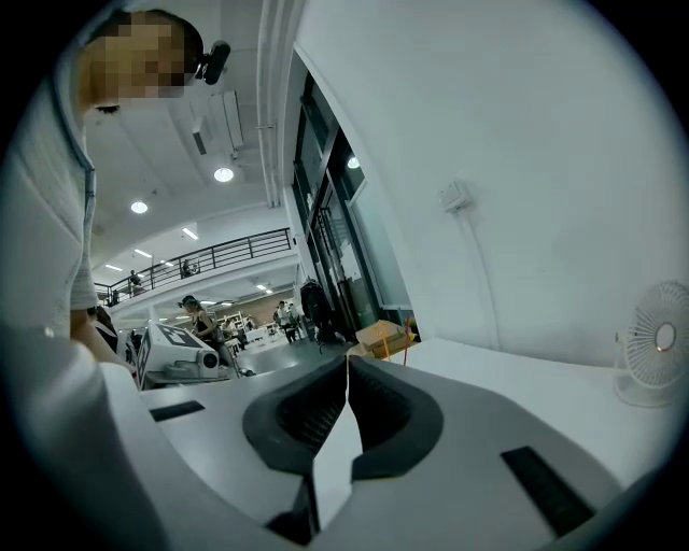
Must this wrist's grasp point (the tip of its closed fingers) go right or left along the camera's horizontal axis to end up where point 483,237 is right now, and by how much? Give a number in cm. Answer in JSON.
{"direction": "right", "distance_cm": 41.0}

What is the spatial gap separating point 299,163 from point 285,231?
2.01 metres

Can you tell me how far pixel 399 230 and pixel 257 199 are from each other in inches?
209.30

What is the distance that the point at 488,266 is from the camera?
0.39 metres

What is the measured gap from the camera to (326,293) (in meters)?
3.58

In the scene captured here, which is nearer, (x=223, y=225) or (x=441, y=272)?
(x=441, y=272)

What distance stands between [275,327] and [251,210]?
145.19 inches

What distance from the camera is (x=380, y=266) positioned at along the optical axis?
161.3 cm

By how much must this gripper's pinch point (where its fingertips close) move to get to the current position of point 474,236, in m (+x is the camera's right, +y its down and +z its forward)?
(0.396, -0.180, 0.307)

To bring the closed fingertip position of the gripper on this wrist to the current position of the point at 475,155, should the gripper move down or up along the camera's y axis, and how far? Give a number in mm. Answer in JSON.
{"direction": "up", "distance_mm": 397}

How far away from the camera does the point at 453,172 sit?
40.3 centimetres

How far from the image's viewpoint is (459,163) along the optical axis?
1.221 feet

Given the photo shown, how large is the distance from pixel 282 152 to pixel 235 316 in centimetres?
471.2

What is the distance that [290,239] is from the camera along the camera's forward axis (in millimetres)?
4668

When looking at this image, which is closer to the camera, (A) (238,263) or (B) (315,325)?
(B) (315,325)

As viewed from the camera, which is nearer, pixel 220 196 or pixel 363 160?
pixel 363 160

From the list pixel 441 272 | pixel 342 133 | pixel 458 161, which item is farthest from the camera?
pixel 342 133

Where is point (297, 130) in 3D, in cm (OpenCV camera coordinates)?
(-106.3, -316.7, 269.9)

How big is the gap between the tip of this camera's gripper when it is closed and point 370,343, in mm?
698

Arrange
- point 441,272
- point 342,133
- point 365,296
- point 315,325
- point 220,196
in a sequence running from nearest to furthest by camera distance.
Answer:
point 441,272 → point 342,133 → point 365,296 → point 315,325 → point 220,196

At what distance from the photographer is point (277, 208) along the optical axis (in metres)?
4.73

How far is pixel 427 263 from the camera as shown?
2.000ft

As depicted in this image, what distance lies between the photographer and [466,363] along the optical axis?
384 mm

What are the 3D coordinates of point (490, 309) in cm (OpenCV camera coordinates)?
(45.2, 10.1, 40.8)

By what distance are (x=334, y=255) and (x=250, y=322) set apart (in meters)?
3.64

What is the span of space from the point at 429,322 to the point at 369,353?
31.9 centimetres

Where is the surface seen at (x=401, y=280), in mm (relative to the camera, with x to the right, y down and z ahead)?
(473, 25, 1377)
